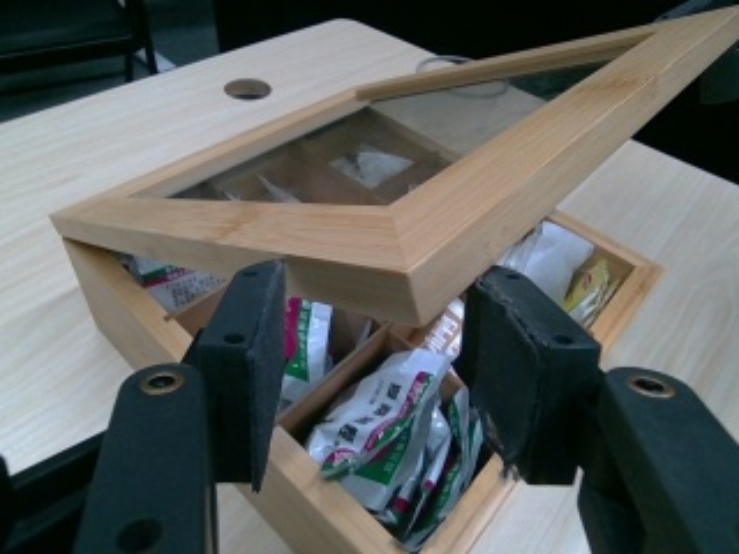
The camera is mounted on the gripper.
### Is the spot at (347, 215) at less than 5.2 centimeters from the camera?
nope

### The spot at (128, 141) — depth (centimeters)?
43.0 centimeters

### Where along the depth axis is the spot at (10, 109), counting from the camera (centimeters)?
147.7 centimeters

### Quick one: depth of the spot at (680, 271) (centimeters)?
40.7 centimeters

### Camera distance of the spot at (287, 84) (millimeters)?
541 millimeters

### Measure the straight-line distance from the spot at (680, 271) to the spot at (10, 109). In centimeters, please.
180.7 centimeters

